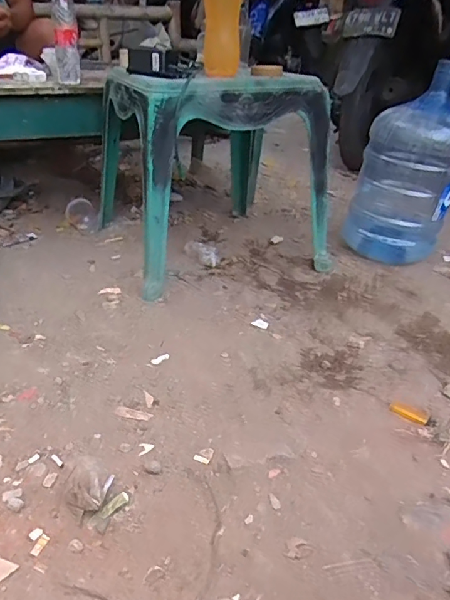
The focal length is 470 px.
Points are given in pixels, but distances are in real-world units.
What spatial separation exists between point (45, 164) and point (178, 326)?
48.63 inches

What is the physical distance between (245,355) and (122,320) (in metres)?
0.28

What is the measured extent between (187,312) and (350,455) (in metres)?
0.49

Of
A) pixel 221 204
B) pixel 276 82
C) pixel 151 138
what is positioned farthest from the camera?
pixel 221 204

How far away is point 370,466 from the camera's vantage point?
0.72m

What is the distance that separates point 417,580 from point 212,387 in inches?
16.87

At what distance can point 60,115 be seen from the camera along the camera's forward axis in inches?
50.22

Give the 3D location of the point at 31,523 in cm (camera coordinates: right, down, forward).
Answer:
(-25.3, 29.3, 57.9)

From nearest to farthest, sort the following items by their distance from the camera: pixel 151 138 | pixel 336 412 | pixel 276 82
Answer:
pixel 336 412 < pixel 151 138 < pixel 276 82

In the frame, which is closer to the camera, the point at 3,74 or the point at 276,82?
the point at 276,82

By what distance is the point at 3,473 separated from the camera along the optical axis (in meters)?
0.65

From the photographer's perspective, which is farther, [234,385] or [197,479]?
[234,385]

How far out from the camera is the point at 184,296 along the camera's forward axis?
1.14m

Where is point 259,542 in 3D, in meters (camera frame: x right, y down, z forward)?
(0.045, 0.316, 0.593)

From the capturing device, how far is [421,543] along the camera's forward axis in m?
0.61

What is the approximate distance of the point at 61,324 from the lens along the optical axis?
978mm

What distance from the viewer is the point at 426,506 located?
0.66 metres

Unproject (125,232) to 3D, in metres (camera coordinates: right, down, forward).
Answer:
(-0.301, -0.200, 1.432)

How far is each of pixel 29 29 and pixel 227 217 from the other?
0.89 meters

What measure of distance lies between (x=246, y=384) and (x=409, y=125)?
2.558ft

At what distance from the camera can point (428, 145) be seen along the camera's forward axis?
3.978 feet

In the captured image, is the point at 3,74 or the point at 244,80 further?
the point at 3,74

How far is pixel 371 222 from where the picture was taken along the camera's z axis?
1330 mm
